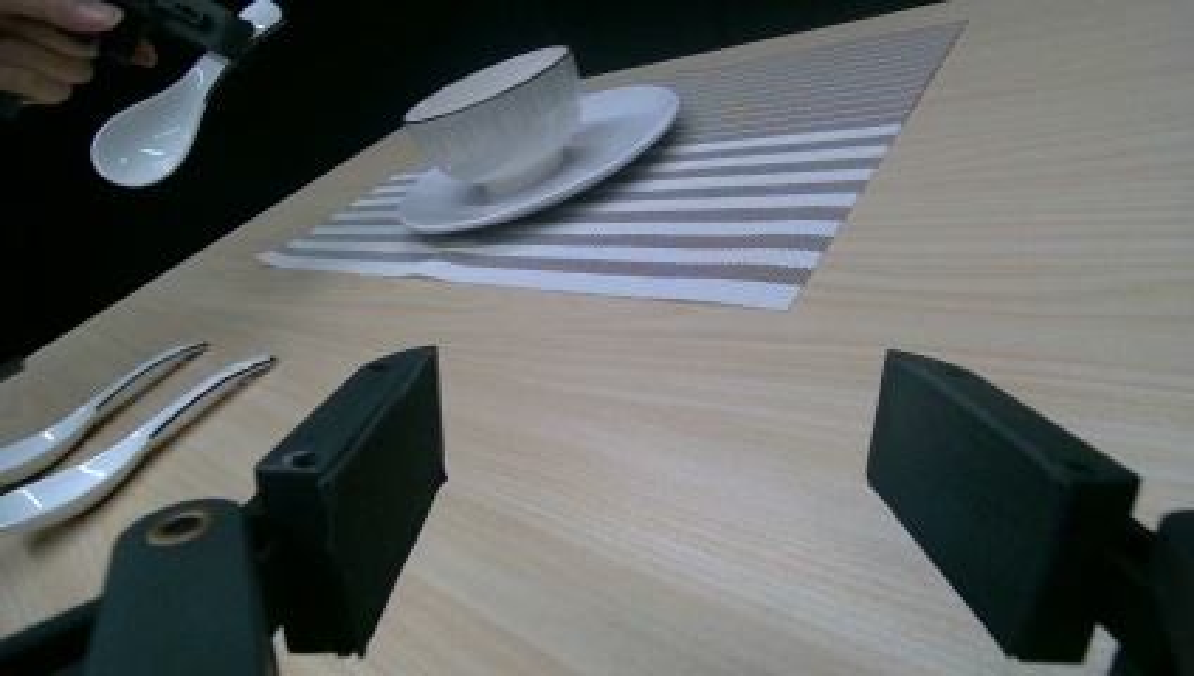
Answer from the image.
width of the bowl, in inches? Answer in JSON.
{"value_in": 3.9}
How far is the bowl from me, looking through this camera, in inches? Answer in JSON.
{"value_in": 13.6}
